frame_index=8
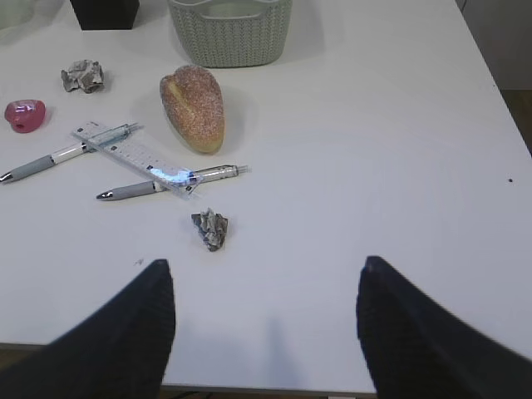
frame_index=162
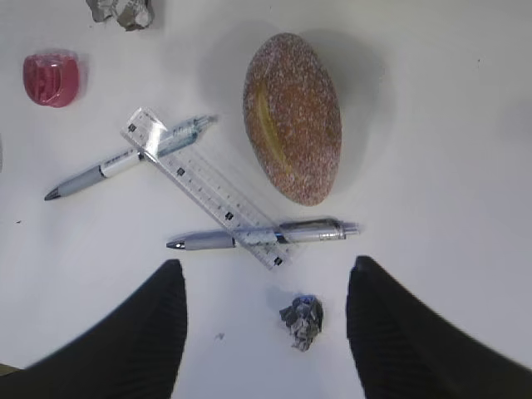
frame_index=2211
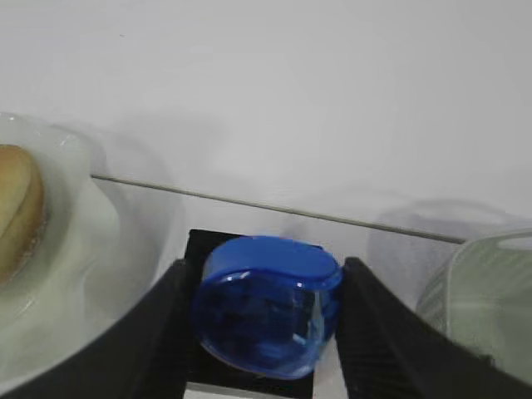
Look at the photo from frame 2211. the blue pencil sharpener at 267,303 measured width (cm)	3.8
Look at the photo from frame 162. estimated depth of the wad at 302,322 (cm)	29.3
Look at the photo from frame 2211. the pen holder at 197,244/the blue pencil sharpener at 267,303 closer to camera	blue pencil sharpener
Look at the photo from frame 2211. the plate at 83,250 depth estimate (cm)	31.0
